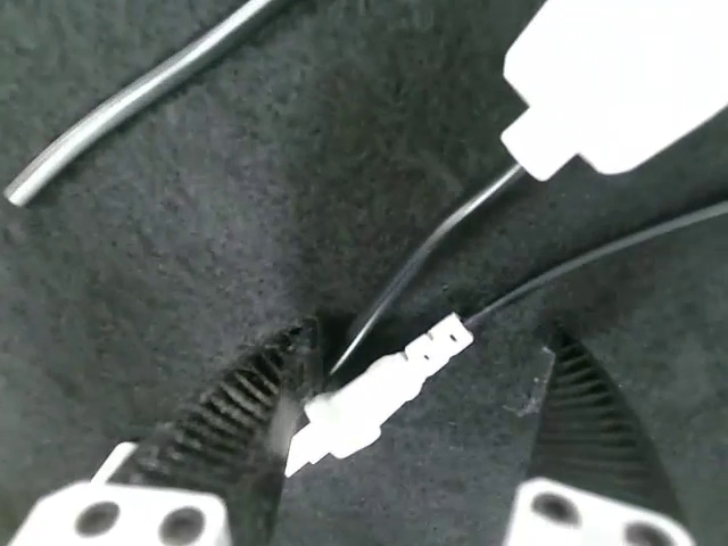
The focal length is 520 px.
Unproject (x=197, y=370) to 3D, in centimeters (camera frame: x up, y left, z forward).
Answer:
(-2.7, 4.1, 13.2)

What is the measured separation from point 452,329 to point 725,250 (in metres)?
0.058

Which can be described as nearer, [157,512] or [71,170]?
[157,512]

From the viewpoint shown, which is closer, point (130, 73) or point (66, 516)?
point (66, 516)

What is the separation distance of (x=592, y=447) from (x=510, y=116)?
0.060m

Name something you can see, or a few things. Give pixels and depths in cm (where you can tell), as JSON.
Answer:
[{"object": "small white two-prong plug", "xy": [364, 410], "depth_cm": 12.0}, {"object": "larger rounded white block", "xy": [614, 79]}]

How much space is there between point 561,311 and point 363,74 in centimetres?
6.7

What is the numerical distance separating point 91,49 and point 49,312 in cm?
6.5

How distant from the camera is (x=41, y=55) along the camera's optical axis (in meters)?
0.097

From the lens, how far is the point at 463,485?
0.146 m

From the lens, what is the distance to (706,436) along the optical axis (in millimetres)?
132

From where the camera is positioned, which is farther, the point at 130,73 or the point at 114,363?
the point at 114,363

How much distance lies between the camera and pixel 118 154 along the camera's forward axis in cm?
10.5

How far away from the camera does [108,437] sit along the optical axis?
0.477ft

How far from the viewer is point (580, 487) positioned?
80mm

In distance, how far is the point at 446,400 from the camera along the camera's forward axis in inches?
5.19

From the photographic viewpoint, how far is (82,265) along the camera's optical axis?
0.119 meters

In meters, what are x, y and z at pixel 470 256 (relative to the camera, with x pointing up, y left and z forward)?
(0.002, -0.025, 0.112)
